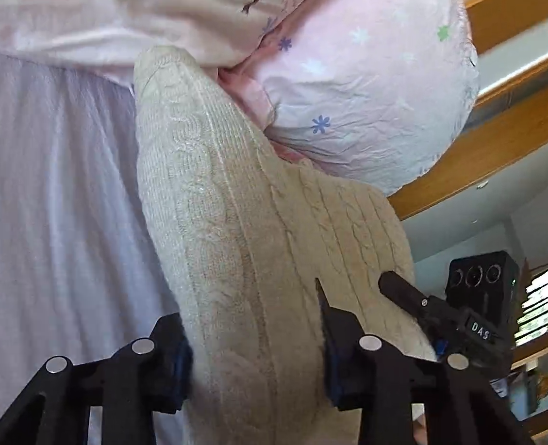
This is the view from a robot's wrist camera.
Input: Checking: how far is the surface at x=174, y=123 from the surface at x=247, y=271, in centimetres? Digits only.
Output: 6.1
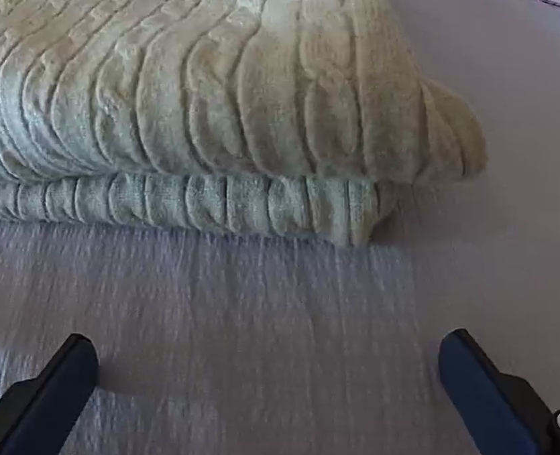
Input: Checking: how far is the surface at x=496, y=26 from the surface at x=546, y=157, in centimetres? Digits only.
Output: 13.9
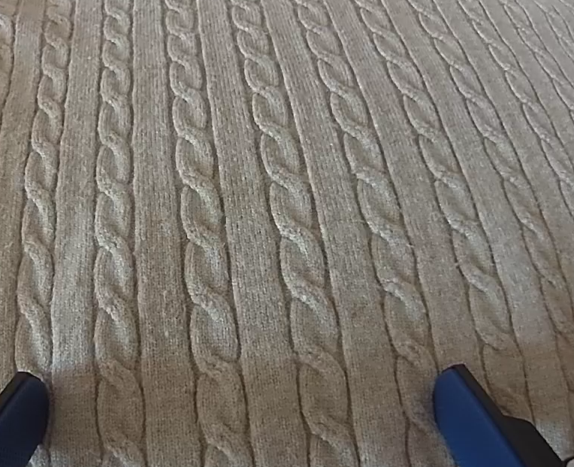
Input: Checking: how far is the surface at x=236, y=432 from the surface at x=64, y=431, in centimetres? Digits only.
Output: 4.0
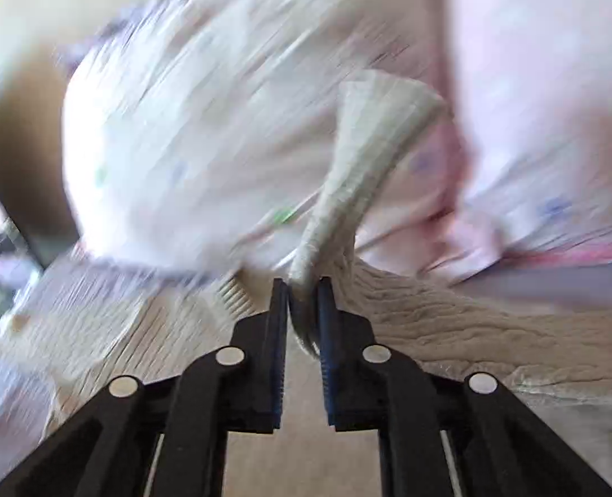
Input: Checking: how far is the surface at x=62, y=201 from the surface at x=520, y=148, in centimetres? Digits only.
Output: 101.8
